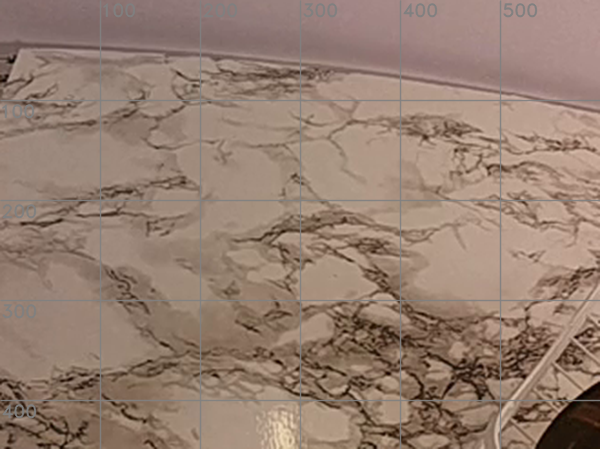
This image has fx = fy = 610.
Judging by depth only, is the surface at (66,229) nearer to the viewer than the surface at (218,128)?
Yes

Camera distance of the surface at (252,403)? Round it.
The surface at (252,403) lies at roughly 0.35 metres from the camera.

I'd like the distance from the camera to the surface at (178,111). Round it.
The distance between the lens and the surface at (178,111) is 0.50 metres.

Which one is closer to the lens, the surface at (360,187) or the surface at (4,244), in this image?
In the depth comparison of the surface at (360,187) and the surface at (4,244), the closer one is the surface at (4,244).

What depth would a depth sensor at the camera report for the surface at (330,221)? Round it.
The camera is separated from the surface at (330,221) by 0.45 metres.

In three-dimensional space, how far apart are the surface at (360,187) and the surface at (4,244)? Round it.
The Euclidean distance from the surface at (360,187) to the surface at (4,244) measures 0.27 metres.

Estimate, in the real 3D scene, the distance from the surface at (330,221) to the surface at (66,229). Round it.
The surface at (330,221) and the surface at (66,229) sit about 0.19 metres from each other.

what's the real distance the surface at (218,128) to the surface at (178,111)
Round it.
From the surface at (218,128) to the surface at (178,111) it is 0.04 metres.

